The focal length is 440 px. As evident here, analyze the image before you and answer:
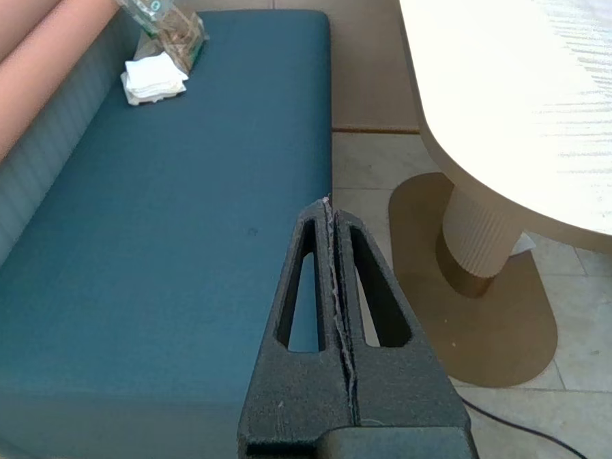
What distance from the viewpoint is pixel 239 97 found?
1.02m

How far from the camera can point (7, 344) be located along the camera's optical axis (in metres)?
0.59

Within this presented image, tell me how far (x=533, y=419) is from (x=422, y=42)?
894 millimetres

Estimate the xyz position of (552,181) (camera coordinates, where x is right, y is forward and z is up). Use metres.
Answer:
(0.203, 0.376, 0.040)

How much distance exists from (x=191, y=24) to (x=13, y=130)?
23.62 inches

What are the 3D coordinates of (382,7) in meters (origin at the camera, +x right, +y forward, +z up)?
(0.236, 1.401, 0.691)

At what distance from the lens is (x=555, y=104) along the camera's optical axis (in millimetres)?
459

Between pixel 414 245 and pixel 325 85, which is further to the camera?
pixel 414 245

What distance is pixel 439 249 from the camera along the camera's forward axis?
127.6 cm

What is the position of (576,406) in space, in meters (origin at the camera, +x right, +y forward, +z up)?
(0.624, 1.045, -0.411)

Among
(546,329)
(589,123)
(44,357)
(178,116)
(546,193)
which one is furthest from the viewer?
(546,329)

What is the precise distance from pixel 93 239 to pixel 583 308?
122.2 centimetres

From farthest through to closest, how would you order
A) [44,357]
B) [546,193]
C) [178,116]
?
[178,116]
[44,357]
[546,193]

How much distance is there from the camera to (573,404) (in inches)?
41.23

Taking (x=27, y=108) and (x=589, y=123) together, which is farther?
(x=27, y=108)

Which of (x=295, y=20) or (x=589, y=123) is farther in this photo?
(x=295, y=20)

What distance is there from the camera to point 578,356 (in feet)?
3.70

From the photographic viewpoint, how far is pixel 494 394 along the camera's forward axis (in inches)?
41.68

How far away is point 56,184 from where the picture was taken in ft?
2.67

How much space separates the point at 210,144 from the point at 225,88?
21.5cm

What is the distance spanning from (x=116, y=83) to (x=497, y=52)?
870 millimetres

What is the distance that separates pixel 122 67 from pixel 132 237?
1.911 feet

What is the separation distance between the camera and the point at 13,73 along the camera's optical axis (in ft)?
2.20
